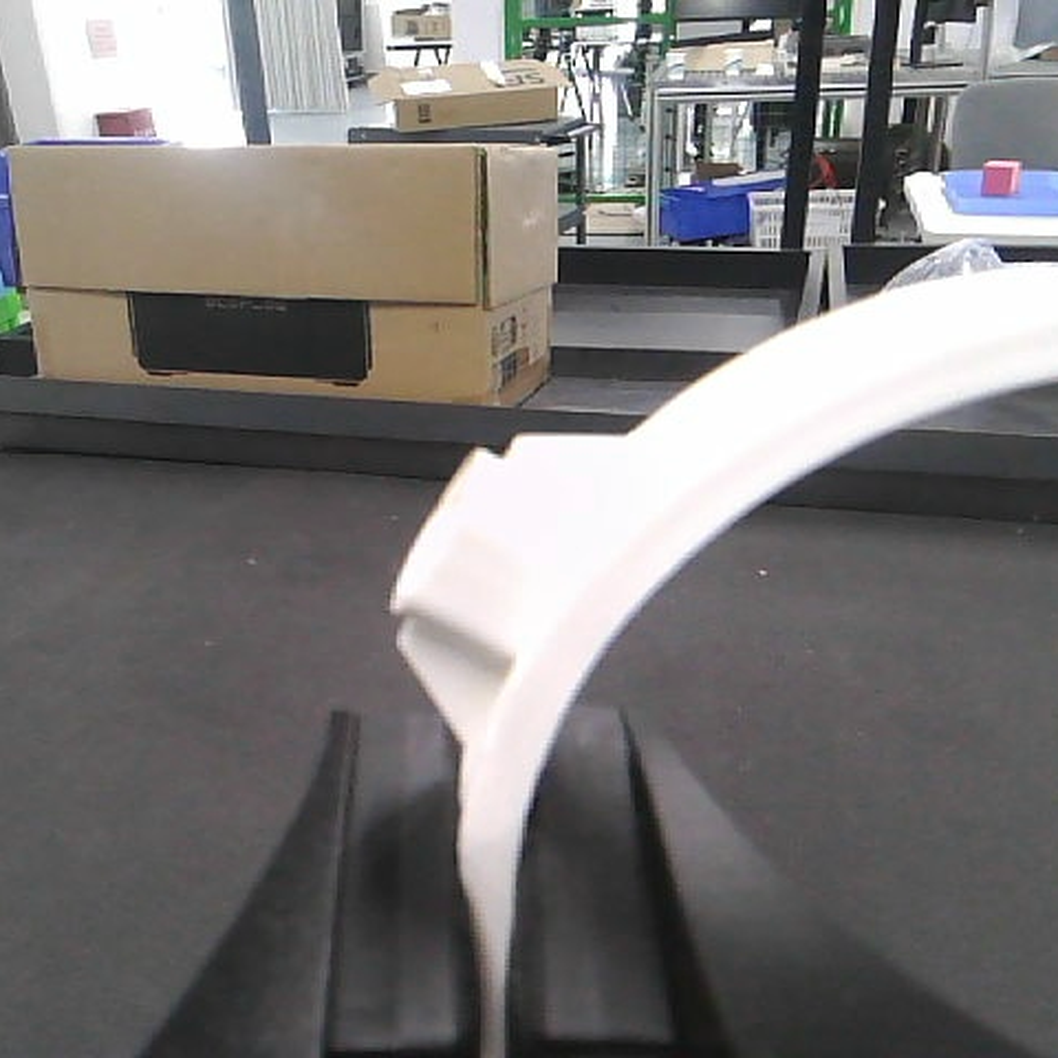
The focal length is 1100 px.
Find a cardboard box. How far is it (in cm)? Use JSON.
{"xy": [466, 353], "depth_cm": 95.1}
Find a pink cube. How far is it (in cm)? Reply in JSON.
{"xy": [999, 175], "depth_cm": 196.3}
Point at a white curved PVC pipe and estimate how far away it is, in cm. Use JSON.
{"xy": [547, 541], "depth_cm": 9.2}
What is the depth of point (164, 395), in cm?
102.1
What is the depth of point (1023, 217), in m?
1.859
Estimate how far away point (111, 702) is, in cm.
71.7
